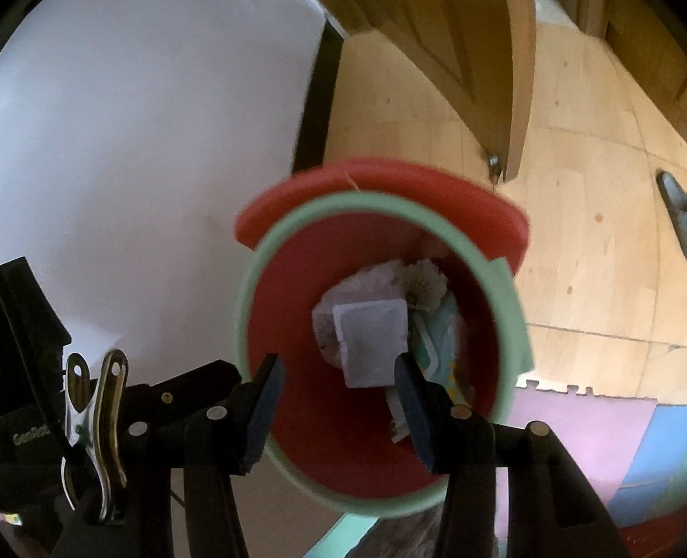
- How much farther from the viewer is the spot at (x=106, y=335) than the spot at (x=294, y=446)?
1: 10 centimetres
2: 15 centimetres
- 1
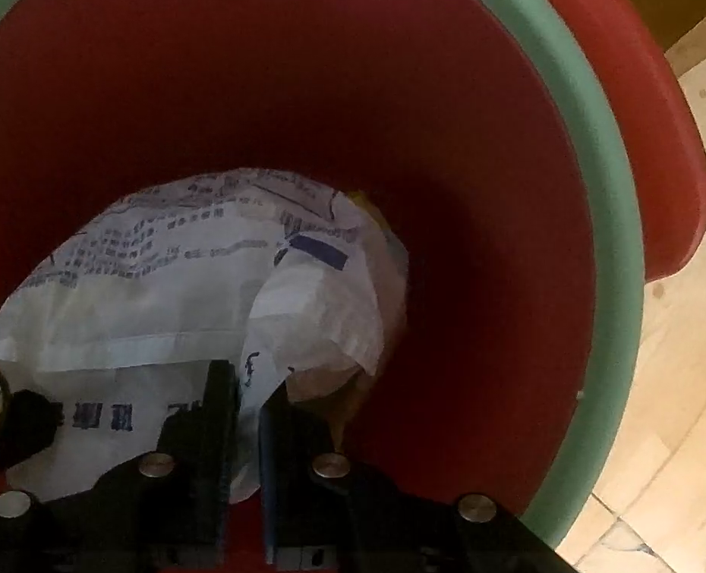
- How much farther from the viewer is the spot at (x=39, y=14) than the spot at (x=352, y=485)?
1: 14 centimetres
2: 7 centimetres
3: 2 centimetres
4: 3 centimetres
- 4
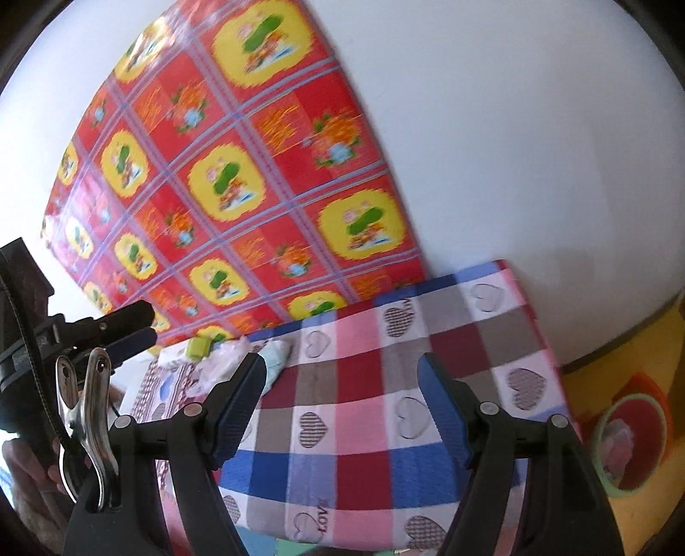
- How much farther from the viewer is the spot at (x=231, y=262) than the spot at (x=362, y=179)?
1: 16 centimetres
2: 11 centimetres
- 2
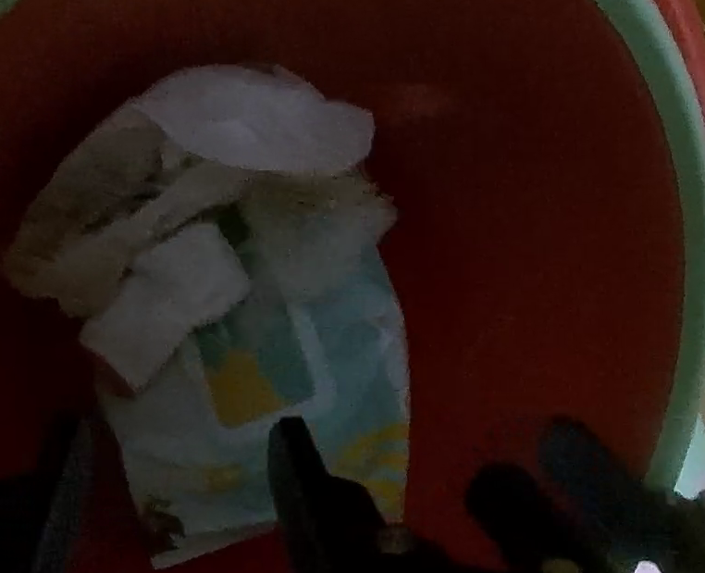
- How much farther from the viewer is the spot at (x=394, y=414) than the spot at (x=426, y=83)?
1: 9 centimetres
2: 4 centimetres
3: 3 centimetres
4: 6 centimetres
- 2
